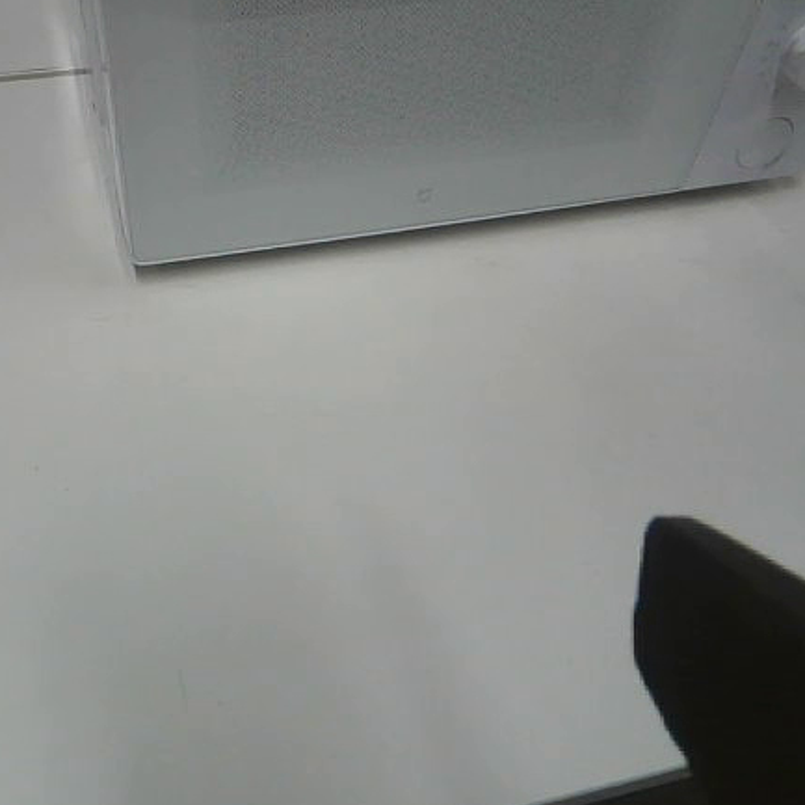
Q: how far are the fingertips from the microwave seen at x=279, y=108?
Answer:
roughly 0.39 meters
